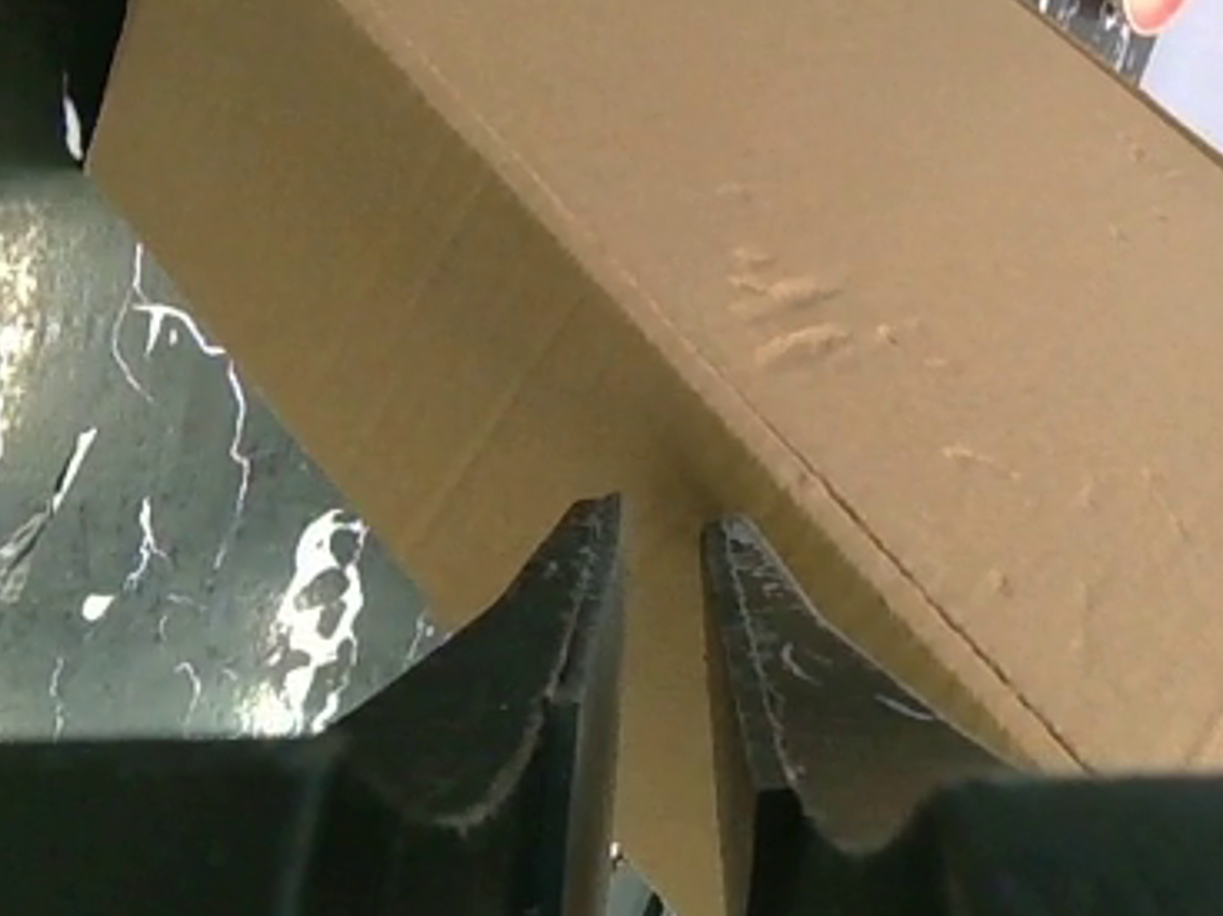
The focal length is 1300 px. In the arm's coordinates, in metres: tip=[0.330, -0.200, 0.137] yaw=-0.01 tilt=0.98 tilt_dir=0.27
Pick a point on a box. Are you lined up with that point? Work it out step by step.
Box: pixel (561, 191)
Going straight down, the gripper lands at: (33, 201)
Error right in the image ≈ 0.021 m
Error up in the image ≈ 0.022 m
Image right, in the arm's axes = (cos(yaw), sin(yaw)) = (cos(-0.01), sin(-0.01)) = (1.000, -0.010)
Image up, in the arm's axes = (-sin(yaw), cos(yaw)) = (0.010, 1.000)
Move = error right · image right + error up · image up = 0.021 · (1.000, -0.010) + 0.022 · (0.010, 1.000) = (0.021, 0.022) m
New position = tip + move = (0.330, -0.200) + (0.021, 0.022) = (0.351, -0.178) m
Distance to move = √(0.021² + 0.022²) = 0.030 m
Lined up (within 0.02 m)? 0.030 ≥ 0.02, so no
